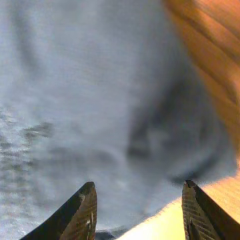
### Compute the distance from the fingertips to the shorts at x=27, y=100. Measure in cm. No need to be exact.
13 cm

